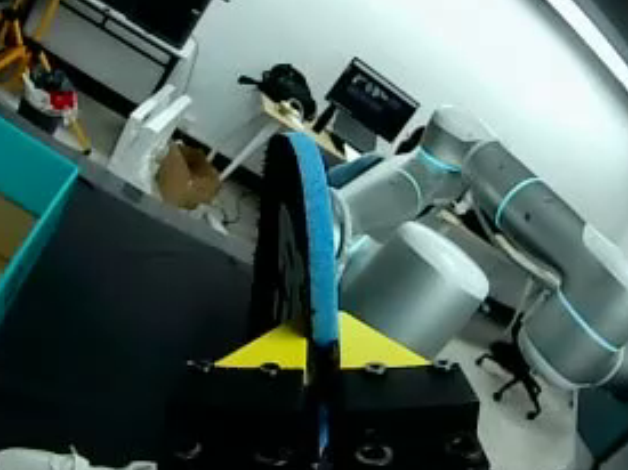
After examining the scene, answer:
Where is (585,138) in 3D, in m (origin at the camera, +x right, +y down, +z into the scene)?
(2.375, -0.748, 3.681)

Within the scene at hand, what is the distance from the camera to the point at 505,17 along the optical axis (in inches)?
120.28

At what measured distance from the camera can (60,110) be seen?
6.649ft

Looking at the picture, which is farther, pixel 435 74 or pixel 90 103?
pixel 435 74

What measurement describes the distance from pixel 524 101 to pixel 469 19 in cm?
83.4

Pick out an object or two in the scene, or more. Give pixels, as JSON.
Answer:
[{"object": "blue foam insole", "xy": [300, 233]}]

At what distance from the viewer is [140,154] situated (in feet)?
7.930

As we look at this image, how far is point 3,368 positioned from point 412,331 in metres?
0.513

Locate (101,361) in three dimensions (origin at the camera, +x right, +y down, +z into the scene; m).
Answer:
(-0.311, 0.201, 0.656)

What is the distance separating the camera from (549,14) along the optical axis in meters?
3.084

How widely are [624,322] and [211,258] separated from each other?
2.762ft

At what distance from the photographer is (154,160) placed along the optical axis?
264.5 cm

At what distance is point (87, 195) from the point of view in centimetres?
94.3

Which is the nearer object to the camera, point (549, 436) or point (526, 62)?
point (549, 436)

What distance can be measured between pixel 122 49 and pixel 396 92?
6.258ft

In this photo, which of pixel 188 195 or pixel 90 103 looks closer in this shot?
pixel 188 195

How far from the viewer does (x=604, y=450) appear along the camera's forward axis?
64.7 cm

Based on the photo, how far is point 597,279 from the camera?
1.675 feet
